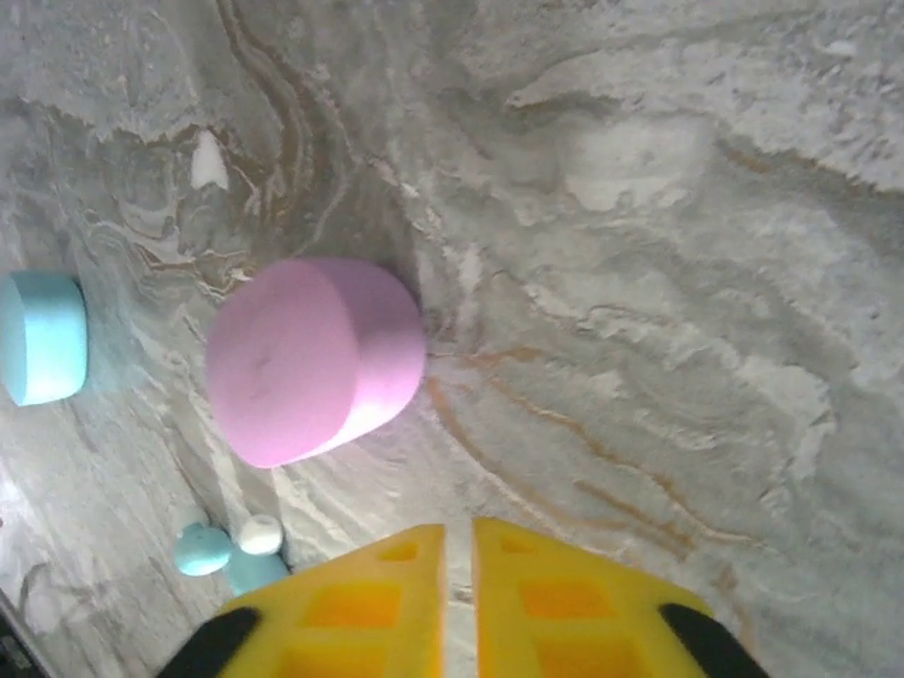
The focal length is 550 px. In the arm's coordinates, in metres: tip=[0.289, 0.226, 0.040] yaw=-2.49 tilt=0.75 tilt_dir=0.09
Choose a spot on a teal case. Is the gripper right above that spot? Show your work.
Teal case: pixel (40, 336)
Going straight down, the gripper lands at: (530, 506)
Gap right in the image ≈ -0.218 m
Gap up in the image ≈ 0.032 m
Image right, in the arm's axes = (cos(yaw), sin(yaw)) = (cos(-2.49), sin(-2.49)) = (-0.795, -0.606)
Image up, in the arm's axes = (-sin(yaw), cos(yaw)) = (0.606, -0.795)
Move = gap right × image right + gap up × image up = -0.218 × (-0.795, -0.606) + 0.032 × (0.606, -0.795) = (0.193, 0.107) m
Goal = tip + move = (0.289, 0.226) + (0.193, 0.107) = (0.482, 0.333) m
Distance to move = √(0.193² + 0.107²) = 0.221 m
Lined up (within 0.02 m)? 0.221 ≥ 0.02, so no
